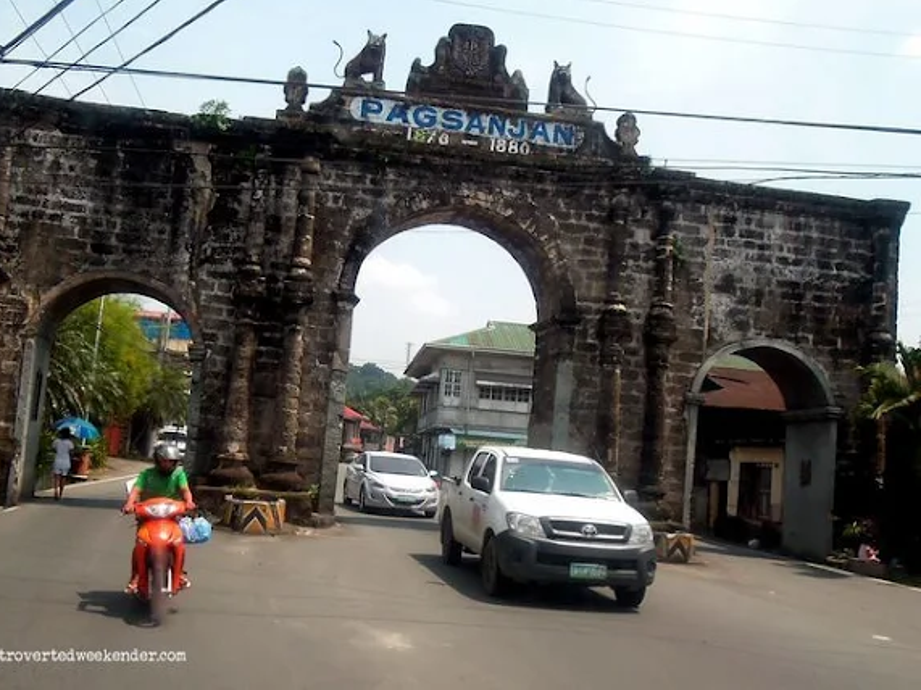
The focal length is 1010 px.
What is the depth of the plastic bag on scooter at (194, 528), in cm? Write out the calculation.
Opposite edges: (180, 529), (212, 529)
Physical span: about 27.4 cm
Apparent span = 212 - 180 = 32 px
Depth = focal length * physical span / apparent span = 1010 * 27.4 / 32 = 864.8 cm
